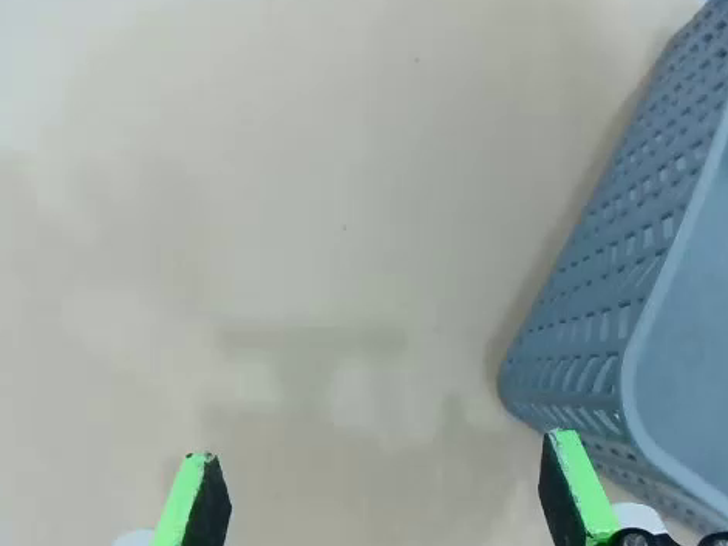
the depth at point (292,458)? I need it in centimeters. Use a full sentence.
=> Point (292,458) appears at a camera distance of 23.8 cm.
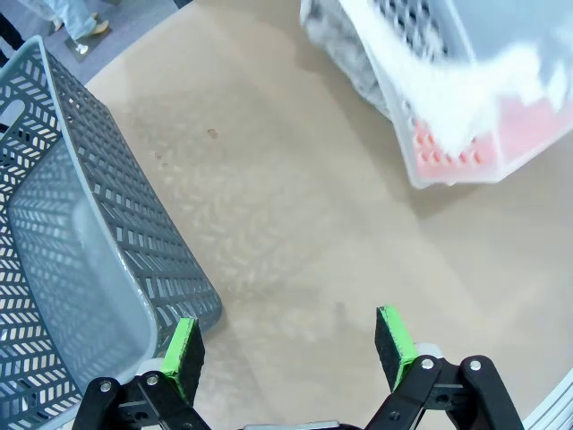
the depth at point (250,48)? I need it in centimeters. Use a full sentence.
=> Point (250,48) appears at a camera distance of 30.4 cm.
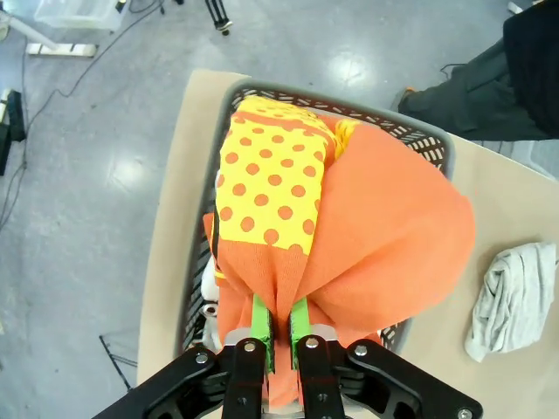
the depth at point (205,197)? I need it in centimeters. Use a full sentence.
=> Point (205,197) appears at a camera distance of 27.7 cm.
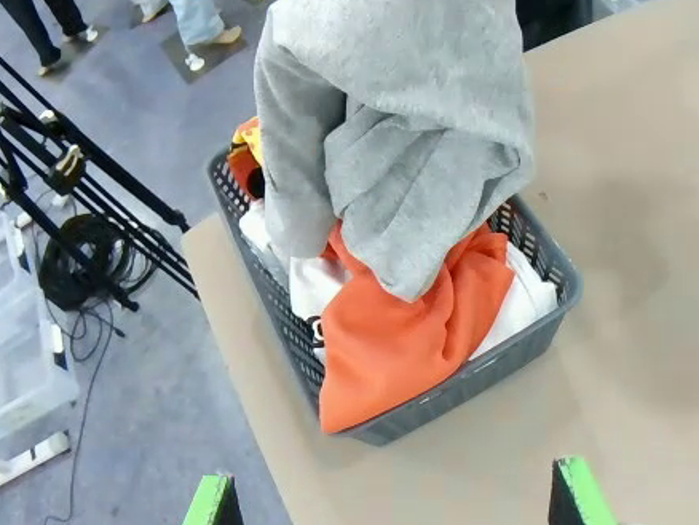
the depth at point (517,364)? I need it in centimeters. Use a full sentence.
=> Point (517,364) appears at a camera distance of 48.8 cm.
